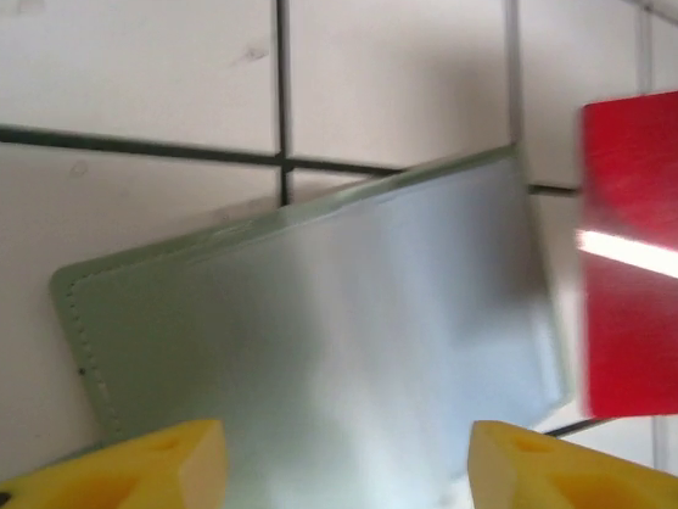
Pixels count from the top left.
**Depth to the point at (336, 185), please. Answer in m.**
About 0.144 m.

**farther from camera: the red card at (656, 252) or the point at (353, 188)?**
The point at (353, 188).

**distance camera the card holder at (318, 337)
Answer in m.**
About 0.130 m.

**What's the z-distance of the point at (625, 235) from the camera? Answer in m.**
About 0.119 m.

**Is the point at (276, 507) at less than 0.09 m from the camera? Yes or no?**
No.

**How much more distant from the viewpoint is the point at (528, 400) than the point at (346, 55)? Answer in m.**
About 0.026 m.

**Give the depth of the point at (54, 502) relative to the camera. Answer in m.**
About 0.064 m.

